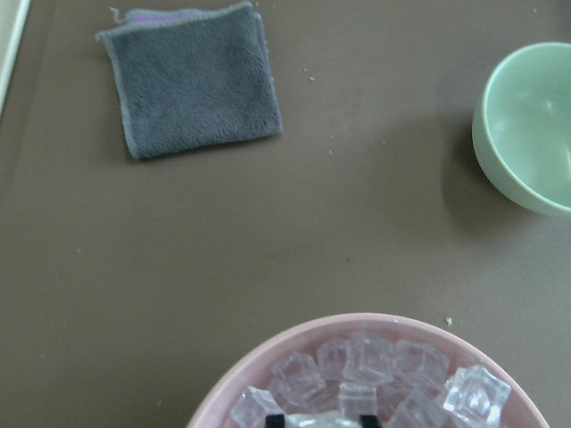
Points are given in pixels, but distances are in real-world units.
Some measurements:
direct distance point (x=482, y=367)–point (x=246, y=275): 16.7 centimetres
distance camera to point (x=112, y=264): 30.7 centimetres
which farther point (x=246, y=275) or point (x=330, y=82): point (x=330, y=82)
